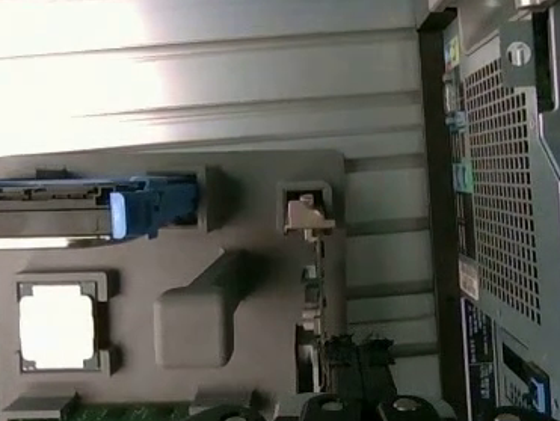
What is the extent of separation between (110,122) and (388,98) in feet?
0.571

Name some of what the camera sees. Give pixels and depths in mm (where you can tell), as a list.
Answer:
- gpu (307, 295): 300 mm
- holder (166, 183)

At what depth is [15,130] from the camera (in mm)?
382

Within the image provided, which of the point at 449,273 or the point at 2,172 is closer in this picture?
the point at 449,273

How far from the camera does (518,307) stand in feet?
0.829

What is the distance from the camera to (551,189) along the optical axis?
204 millimetres

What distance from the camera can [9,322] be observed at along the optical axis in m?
0.379

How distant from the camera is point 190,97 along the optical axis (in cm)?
37.3

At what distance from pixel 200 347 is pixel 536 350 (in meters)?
0.135

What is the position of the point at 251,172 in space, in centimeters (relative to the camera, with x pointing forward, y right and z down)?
(36.9, -1.7, -2.3)

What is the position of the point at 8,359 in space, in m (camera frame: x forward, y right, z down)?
(0.381, -0.167, 0.092)

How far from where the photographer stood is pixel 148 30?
1.221ft

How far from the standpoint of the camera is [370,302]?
1.230 ft

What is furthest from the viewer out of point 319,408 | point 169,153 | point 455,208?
point 169,153

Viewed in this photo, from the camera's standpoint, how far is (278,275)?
0.372 meters

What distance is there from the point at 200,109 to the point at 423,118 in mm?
138

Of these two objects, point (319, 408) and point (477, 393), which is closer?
point (319, 408)

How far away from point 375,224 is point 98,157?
0.579 ft
